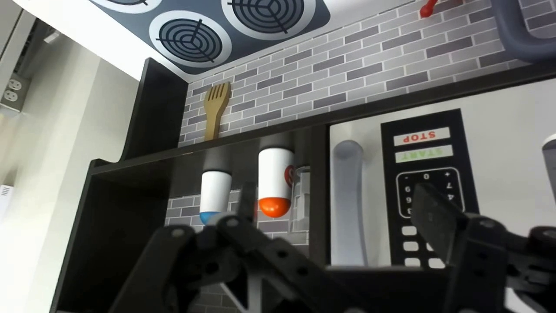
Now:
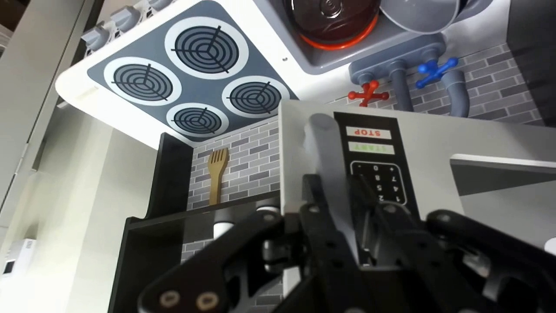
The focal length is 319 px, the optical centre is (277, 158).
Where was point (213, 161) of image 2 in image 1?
[210, 98]
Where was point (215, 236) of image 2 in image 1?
[203, 189]
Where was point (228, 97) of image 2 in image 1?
[230, 3]
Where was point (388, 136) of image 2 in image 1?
moved
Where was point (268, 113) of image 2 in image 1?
[284, 33]
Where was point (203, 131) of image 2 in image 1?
[198, 59]
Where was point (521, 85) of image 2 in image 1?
out of view
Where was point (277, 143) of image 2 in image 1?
[294, 74]
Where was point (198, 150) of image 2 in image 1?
[193, 85]
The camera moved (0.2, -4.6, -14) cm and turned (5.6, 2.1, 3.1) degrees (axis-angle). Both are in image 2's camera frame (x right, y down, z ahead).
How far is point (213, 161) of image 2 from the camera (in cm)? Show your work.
Same point in image 1: (210, 98)
Lens distortion: small
Without the rotation = (210, 98) rotated by (-5.6, -2.1, -3.1) degrees = (196, 133)
Parallax in y = 133 - 161 = -28 px
Pixels from centre = 133 - 158 = -25 px
Depth = (focal length * move down - pixels from centre * move ahead) / parallax = (319 * (-4.6) - (-25) * (-14)) / (-28) = (-1467.4 - 350) / (-28) = -1817.4 / (-28) = 64.9 cm
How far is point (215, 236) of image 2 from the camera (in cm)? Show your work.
Same point in image 1: (203, 189)
Lens distortion: small
Without the rotation = (203, 189) rotated by (-5.6, -2.1, -3.1) degrees = (192, 226)
Parallax in x = 192 - 215 = -23 px
Pixels from centre = 192 - 277 = -85 px
Depth = (focal length * move right - pixels from centre * move ahead) / parallax = (319 * 0.2 - (-85) * (-14)) / (-23) = (63.8 - 1190) / (-23) = -1126.2 / (-23) = 49.0 cm
